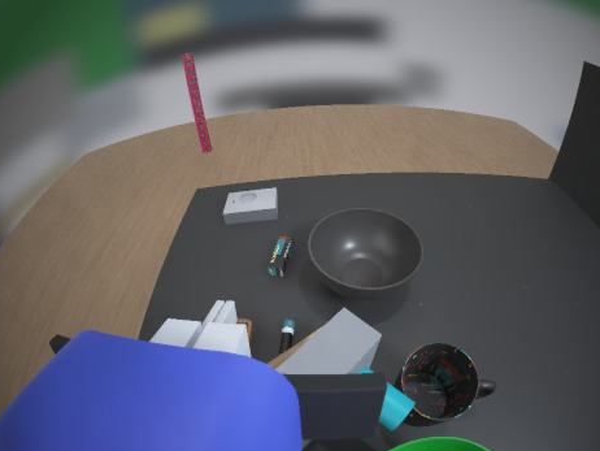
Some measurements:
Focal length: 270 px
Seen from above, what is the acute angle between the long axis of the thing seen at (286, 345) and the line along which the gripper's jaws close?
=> 85°
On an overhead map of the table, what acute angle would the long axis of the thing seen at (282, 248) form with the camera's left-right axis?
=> 76°
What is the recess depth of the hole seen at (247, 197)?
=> 0.6 cm
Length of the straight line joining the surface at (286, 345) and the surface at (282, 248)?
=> 16.1 cm
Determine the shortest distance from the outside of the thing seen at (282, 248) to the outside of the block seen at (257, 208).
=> 7.1 cm
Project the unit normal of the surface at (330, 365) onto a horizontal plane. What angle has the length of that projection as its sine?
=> 0°
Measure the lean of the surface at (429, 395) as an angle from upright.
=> 90°
